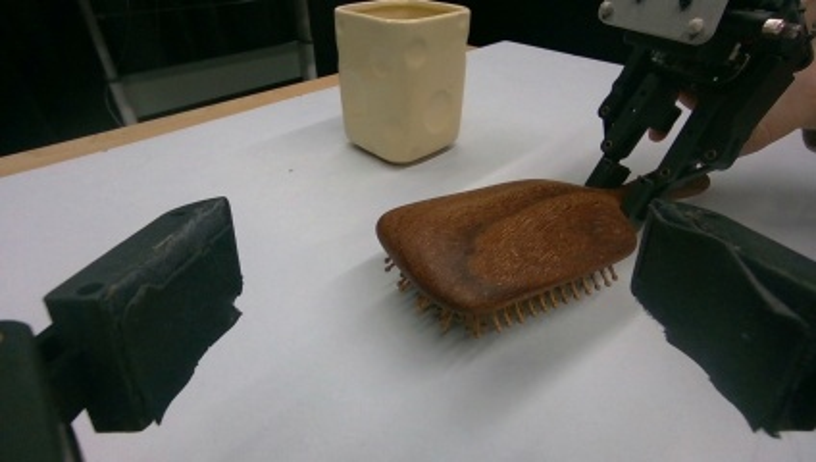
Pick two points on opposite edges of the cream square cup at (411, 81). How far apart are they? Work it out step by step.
True span ≈ 9.4 cm
Endpoints: (341, 81), (462, 81)
Apparent span = 462 − 341 = 121 px
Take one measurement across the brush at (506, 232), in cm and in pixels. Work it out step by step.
True span ≈ 7.4 cm
Endpoints: (496, 185), (525, 320)
Apparent span = √((525 − 496)² + (320 − 185)²) = 138 px
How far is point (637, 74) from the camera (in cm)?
24.4
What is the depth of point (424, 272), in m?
0.188
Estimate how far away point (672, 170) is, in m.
0.223
